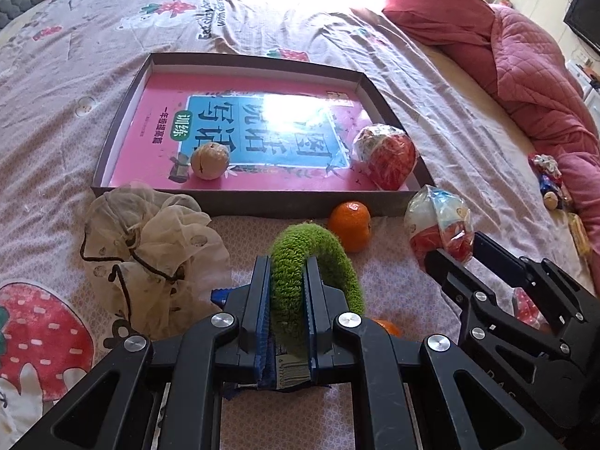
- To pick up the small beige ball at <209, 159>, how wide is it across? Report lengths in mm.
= 32
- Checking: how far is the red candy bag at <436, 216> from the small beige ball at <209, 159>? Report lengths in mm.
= 171
